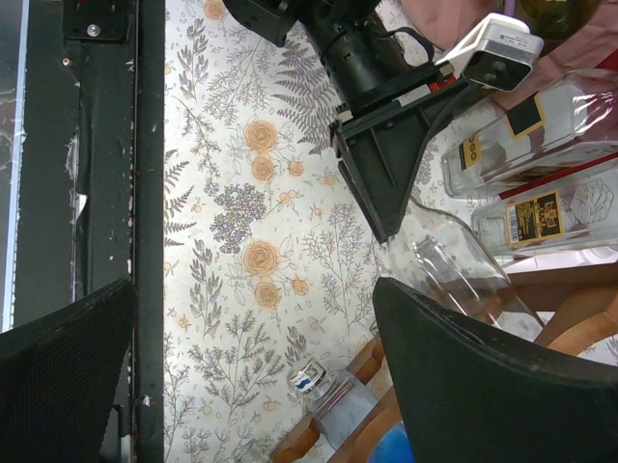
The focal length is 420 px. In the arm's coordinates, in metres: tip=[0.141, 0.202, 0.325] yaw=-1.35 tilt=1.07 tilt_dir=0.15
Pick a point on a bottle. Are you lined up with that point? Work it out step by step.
Bottle: at (575, 124)
Spot straight below the gripper: (222, 306)
Offset right in the image ≈ 0.283 m
Offset up in the image ≈ 0.143 m
Image right, in the arm's axes = (cos(yaw), sin(yaw)) = (cos(-1.35), sin(-1.35)) = (0.219, -0.976)
Image up, in the arm's axes = (-sin(yaw), cos(yaw)) = (0.976, 0.219)
Move = offset right · image right + offset up · image up = 0.283 · (0.219, -0.976) + 0.143 · (0.976, 0.219) = (0.202, -0.245) m
Target = tip + move = (0.141, 0.202) + (0.202, -0.245) = (0.343, -0.043) m
Length of the move = √(0.202² + (-0.245)²) = 0.318 m
Lined up (within 0.02 m)? 0.318 ≥ 0.02, so no
